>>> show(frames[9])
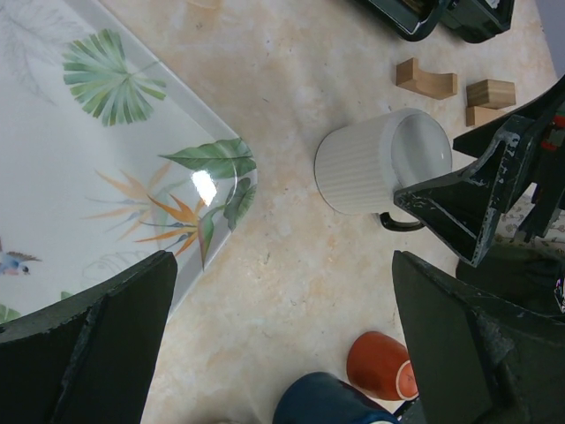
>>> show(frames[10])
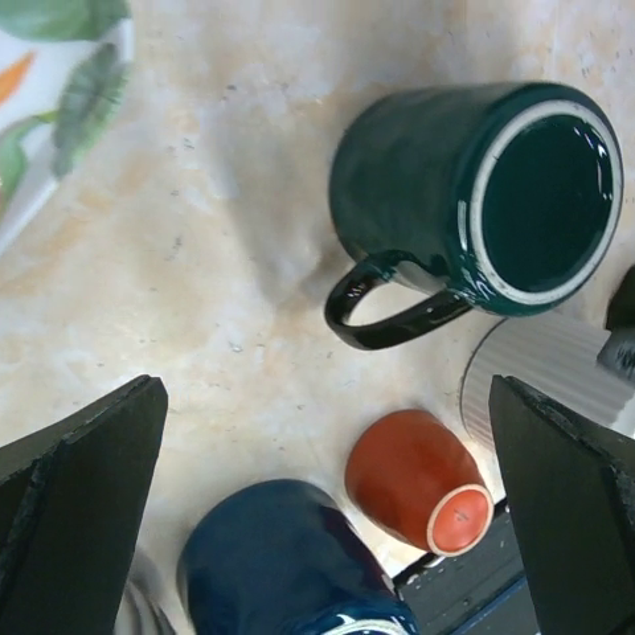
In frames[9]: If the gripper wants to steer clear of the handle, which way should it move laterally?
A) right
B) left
B
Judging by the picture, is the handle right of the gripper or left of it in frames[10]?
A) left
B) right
B
